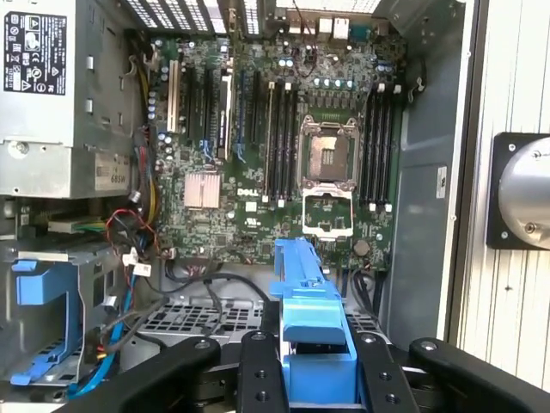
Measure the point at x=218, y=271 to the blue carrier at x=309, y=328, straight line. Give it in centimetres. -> My estimate is 36.5 centimetres.
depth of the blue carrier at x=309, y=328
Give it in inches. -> About 4.2 inches.
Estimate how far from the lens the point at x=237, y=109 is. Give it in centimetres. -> About 42.8 centimetres.
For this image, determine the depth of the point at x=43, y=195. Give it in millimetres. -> Its depth is about 291 millimetres.
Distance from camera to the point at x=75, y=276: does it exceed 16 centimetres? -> Yes.
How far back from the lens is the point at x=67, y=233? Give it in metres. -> Somewhere near 0.366 metres.
